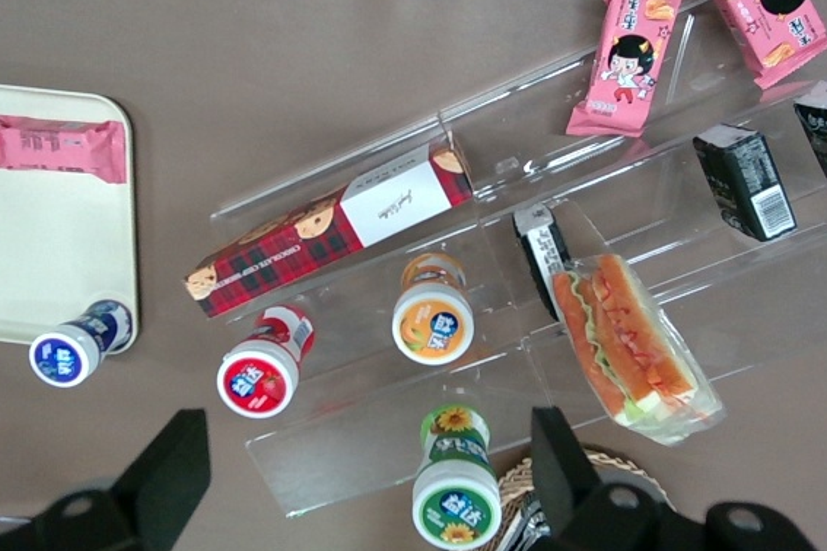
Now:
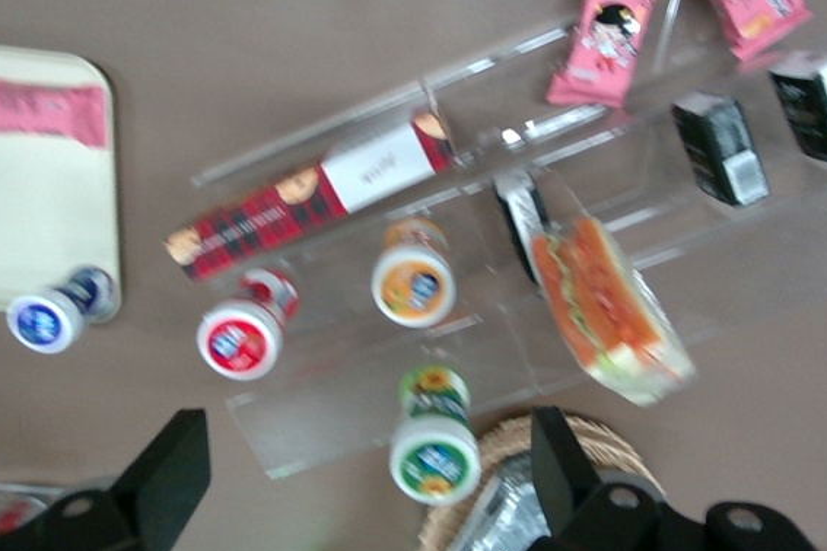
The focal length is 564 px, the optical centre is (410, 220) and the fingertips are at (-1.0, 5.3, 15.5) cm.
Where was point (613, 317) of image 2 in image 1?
[637, 358]
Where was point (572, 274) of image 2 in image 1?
[594, 313]
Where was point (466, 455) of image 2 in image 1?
[488, 501]
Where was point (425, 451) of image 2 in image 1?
[446, 497]
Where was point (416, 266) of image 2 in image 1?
[435, 304]
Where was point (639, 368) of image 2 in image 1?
[665, 410]
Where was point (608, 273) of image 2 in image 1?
[632, 312]
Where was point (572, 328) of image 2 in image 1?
[595, 370]
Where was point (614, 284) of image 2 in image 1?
[638, 324]
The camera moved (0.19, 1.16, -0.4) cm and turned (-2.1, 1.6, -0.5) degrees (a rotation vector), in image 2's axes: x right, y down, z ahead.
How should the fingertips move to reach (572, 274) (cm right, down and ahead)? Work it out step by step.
Match in image 1: (594, 313)
Lens distortion: small
Without the rotation = (594, 313) rotated by (2.1, -1.6, 0.5) degrees = (575, 293)
Disparity in y = 293 - 274 = 19 px
Pixels from centre = 293 - 220 = 73 px
Depth = (focal length * move down - pixels from centre * move ahead) / disparity = (564 * 1.16 - 73 * (-0.4)) / 19 = (654.24 - (-29.2)) / 19 = 683.44 / 19 = 36.0 cm
Right of the camera = (x - centre x) * depth / focal length = (572 - 410) * 36.0 / 564 = 10.3 cm
Down from the camera = (y - centre y) * depth / focal length = (274 - 220) * 36.0 / 564 = 3.4 cm
From the fingertips = (right, down, depth) - fingertips = (10.3, 3.4, 36.0) - (-1.0, 5.3, 15.5) = (11.3, -1.9, 20.5) cm
Would the fingertips close on that exact spot? no
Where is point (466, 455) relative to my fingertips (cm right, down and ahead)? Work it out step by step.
Match in image 1: (488, 501)
Lens distortion: small, but the point shifts too little to triangulate reliably
Depth by eye ~ 34.8 cm
Right of the camera = (x - centre x) * depth / focal length = (466 - 410) * 34.8 / 564 = 3.5 cm
Down from the camera = (y - centre y) * depth / focal length = (455 - 220) * 34.8 / 564 = 14.5 cm
From the fingertips = (right, down, depth) - fingertips = (3.5, 14.5, 34.8) - (-1.0, 5.3, 15.5) = (4.5, 9.2, 19.3) cm
Would the fingertips close on that exact spot? no
